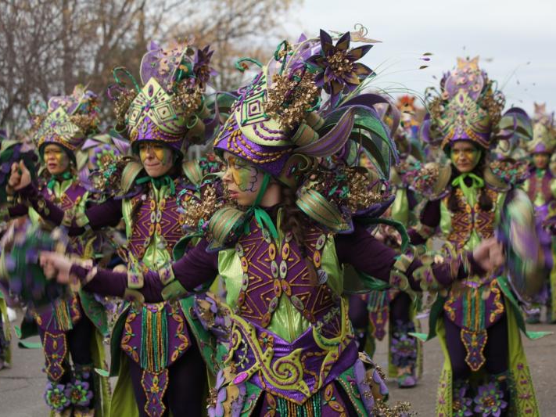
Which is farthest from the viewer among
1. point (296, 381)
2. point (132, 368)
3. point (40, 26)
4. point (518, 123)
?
point (40, 26)

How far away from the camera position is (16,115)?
27208mm

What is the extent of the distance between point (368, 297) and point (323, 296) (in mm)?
7519

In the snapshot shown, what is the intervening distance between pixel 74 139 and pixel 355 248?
252 inches

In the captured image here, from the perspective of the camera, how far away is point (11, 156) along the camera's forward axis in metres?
7.04

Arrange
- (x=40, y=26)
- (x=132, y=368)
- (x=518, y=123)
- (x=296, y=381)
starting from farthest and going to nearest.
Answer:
1. (x=40, y=26)
2. (x=518, y=123)
3. (x=132, y=368)
4. (x=296, y=381)

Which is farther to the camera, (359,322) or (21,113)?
(21,113)

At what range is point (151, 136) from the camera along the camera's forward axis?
32.6 feet

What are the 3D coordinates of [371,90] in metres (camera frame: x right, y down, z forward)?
(0.41, -0.51, 7.02)

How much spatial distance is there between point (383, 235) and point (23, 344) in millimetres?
3593

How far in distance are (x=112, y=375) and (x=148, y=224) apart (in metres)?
0.96

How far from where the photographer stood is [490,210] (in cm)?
1103

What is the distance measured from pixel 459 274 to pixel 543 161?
15.9 metres

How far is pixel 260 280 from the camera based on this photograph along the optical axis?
6826mm

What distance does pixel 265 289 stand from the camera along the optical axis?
6799mm

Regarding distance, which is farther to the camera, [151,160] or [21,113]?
[21,113]

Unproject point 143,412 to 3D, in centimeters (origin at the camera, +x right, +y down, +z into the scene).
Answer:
(-80, 121, 957)

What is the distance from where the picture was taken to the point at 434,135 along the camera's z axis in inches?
478

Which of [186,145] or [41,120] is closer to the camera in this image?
[186,145]

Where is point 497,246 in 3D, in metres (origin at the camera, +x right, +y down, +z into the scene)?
(0.78, 0.13, 5.75)

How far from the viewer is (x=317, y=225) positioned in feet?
22.6

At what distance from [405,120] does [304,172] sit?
10049 mm

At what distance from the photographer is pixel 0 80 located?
24.0 metres
